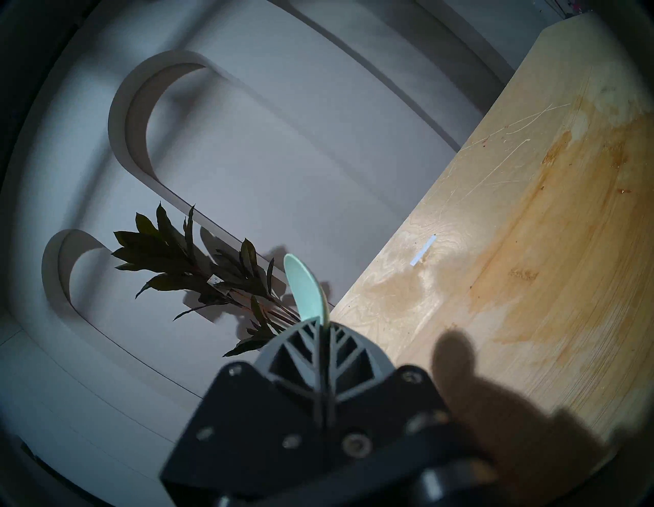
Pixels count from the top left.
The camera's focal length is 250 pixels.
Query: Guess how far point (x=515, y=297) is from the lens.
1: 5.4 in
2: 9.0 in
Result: 1
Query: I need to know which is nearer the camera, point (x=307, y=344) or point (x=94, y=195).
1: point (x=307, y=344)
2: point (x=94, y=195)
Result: 1
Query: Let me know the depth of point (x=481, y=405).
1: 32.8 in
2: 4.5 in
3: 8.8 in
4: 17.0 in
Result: 2
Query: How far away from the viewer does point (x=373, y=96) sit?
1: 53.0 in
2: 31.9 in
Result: 1
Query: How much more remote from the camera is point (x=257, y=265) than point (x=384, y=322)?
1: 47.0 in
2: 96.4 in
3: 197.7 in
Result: 1
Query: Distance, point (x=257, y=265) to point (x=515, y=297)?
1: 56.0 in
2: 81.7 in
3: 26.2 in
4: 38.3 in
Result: 1
